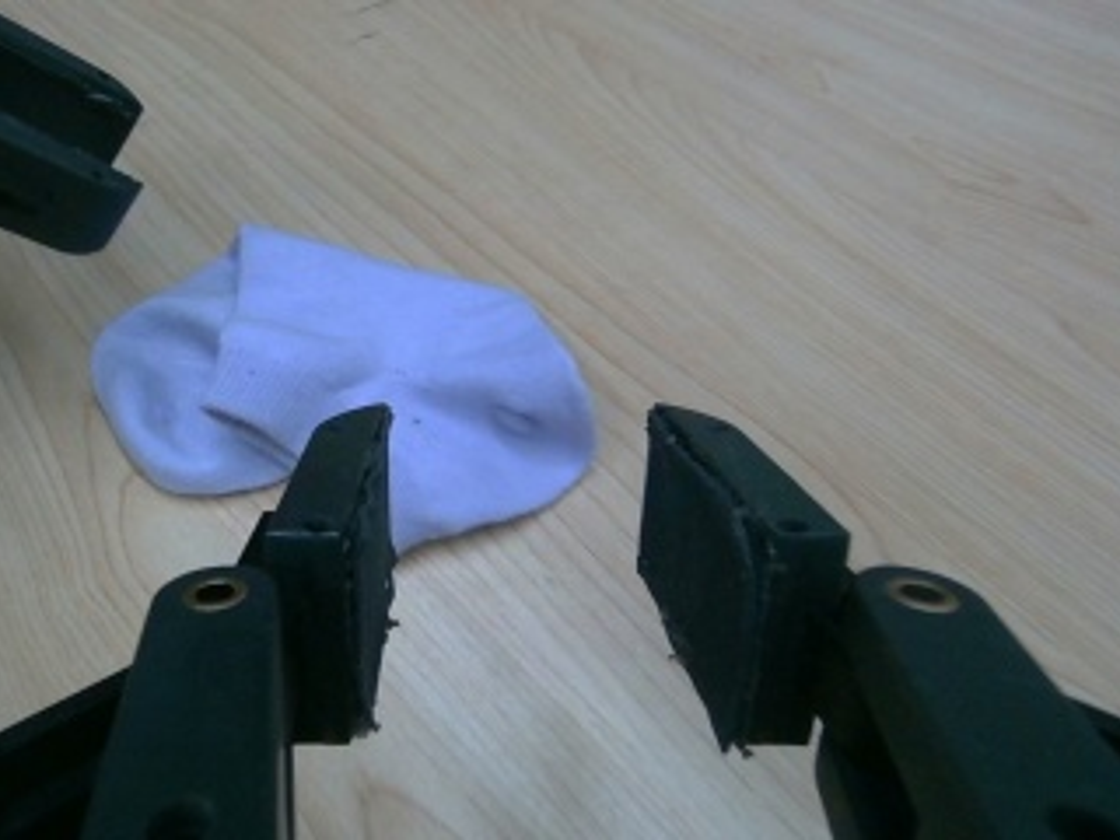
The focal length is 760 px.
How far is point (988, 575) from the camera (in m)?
0.174
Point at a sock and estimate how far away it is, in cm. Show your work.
Location: (414, 376)
Edge pixels: (102, 330), (589, 457)
Size in pixels = sqrt((589 - 102)^2 + (457 - 330)^2) = 503 px
Actual size ≈ 14.2 cm
Depth = focal length * actual size / size in pixels = 760 * 14.2 / 503 = 21.5 cm
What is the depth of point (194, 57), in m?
0.312
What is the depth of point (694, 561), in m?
0.085
